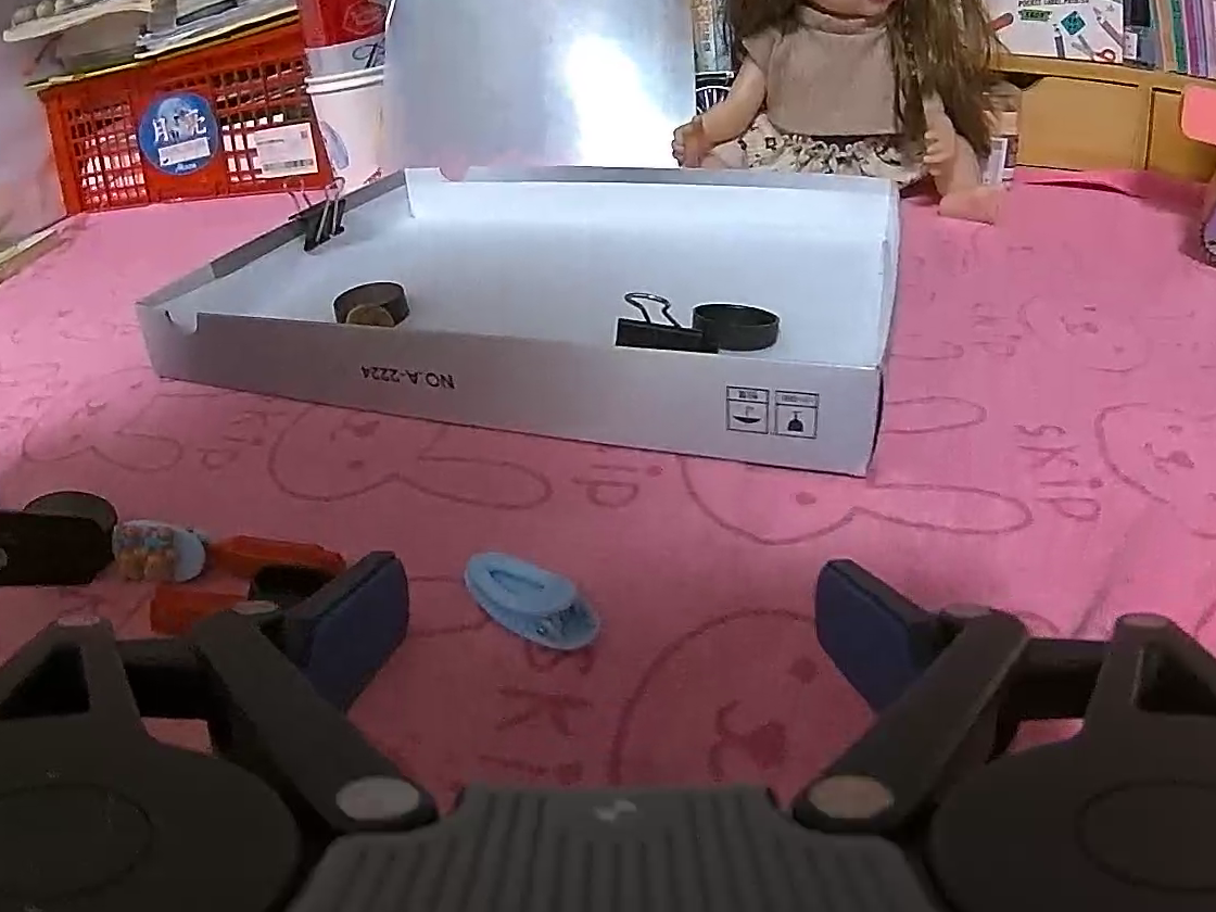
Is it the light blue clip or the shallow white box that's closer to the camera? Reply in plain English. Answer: The light blue clip is in front.
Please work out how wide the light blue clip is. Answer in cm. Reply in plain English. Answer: It's about 1.7 cm across.
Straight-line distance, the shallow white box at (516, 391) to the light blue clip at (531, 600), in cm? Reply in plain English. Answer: Around 8.8 cm, point to point.
